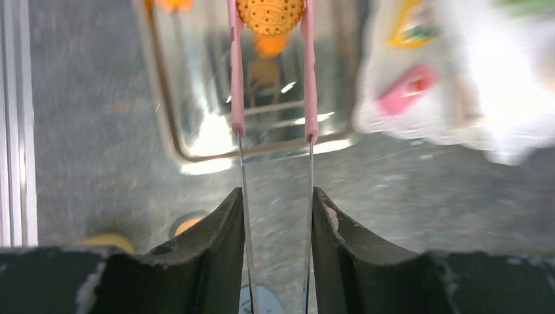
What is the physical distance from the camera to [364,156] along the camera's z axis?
0.386 m

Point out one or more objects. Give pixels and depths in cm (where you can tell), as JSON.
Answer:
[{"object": "round orange biscuit", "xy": [270, 16]}, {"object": "steel tray", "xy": [197, 154], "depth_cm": 36.7}]

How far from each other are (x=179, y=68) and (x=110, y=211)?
207mm

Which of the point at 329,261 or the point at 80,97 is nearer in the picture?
the point at 329,261

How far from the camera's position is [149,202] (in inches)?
14.60

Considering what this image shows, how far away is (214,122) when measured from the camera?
0.364 meters

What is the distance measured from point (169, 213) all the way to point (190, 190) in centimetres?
4.3

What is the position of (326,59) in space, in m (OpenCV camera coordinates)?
(0.058, -0.127, 0.364)

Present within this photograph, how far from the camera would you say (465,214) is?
408 millimetres

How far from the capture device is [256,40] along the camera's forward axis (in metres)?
0.355

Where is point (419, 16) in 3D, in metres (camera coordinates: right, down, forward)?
(0.160, -0.165, 0.326)

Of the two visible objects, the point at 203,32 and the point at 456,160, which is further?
the point at 456,160

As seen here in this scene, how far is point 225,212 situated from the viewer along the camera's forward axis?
4.13 inches

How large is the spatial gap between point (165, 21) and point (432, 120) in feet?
1.202

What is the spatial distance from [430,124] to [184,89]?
1.067 ft

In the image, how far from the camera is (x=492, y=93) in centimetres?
24.1

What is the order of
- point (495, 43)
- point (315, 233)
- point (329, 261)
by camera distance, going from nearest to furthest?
point (329, 261)
point (315, 233)
point (495, 43)

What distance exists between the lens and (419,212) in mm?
402
